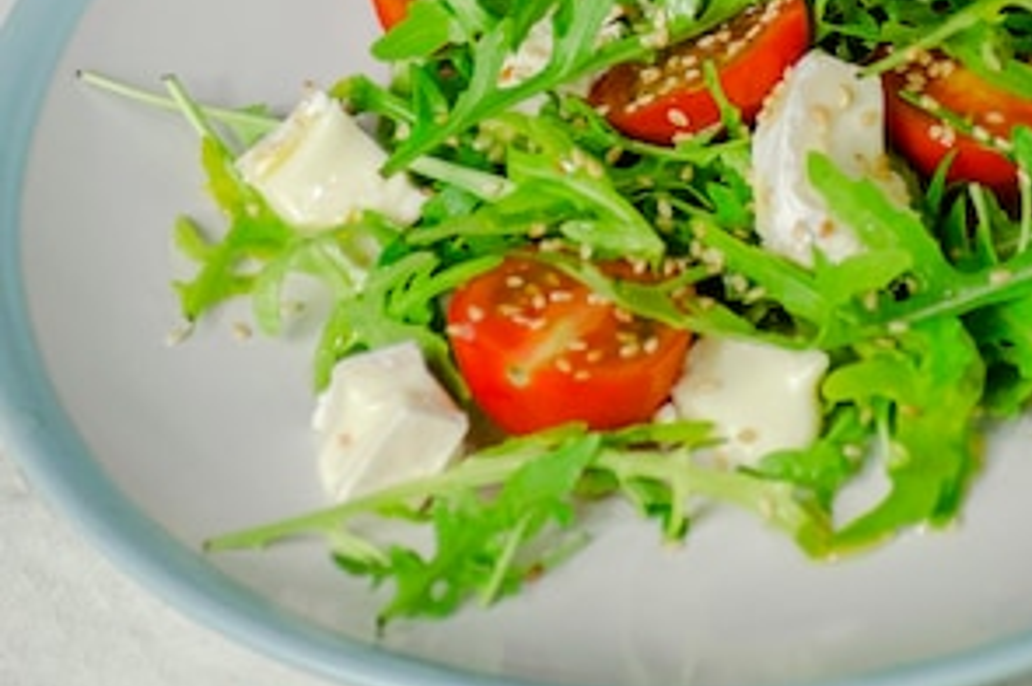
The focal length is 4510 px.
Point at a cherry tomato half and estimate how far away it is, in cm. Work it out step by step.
Position in the image: (557, 351)
Opposite edges: (449, 316), (673, 383)
Size in pixels = √((673 − 449)² + (383 − 316)²) = 234 px
Actual size ≈ 3.1 cm
Depth = focal length × actual size / size in pixels = 4510 × 3.1 / 234 = 59.7 cm
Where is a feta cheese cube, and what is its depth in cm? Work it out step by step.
Position in the image: (802, 134)
Opposite edges: (792, 260), (837, 57)
Size in pixels = √((837 − 792)² + (260 − 57)²) = 208 px
Actual size ≈ 2.8 cm
Depth = focal length × actual size / size in pixels = 4510 × 2.8 / 208 = 60.7 cm
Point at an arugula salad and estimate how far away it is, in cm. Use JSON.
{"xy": [722, 190], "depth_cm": 62.2}
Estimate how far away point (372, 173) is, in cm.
63.3
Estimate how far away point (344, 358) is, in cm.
61.7
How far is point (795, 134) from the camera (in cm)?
61.0
